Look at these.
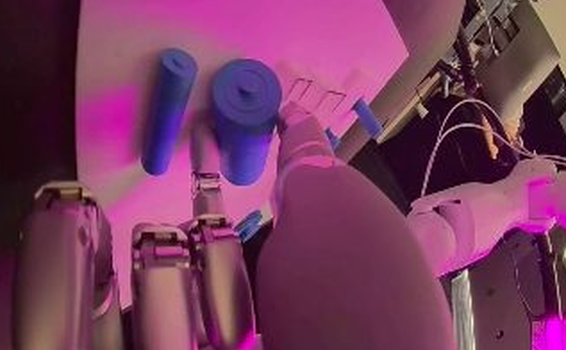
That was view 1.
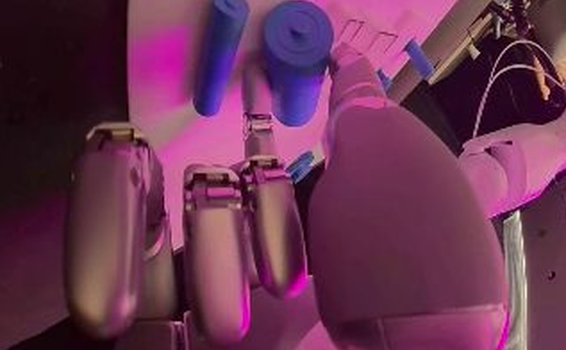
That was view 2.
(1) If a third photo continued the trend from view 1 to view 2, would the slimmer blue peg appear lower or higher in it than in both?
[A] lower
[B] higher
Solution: [B] higher
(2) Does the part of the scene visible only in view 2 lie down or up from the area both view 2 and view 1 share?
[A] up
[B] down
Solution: [B] down
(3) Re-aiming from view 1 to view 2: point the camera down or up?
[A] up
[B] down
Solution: [B] down
